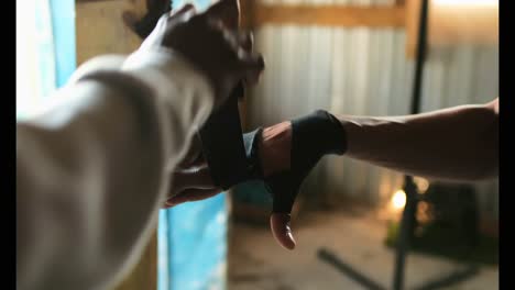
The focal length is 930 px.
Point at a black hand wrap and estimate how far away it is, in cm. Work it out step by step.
Location: (247, 160)
Edge pixels: (204, 153), (346, 149)
Span in pixels = sqrt((346 - 204)^2 + (153 - 149)^2) = 142 px
Real span: about 18.0 cm
Depth = focal length * real span / span in pixels = 930 * 18.0 / 142 = 117.9 cm
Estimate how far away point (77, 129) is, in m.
0.836
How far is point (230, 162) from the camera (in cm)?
115.5
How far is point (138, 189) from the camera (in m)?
0.861
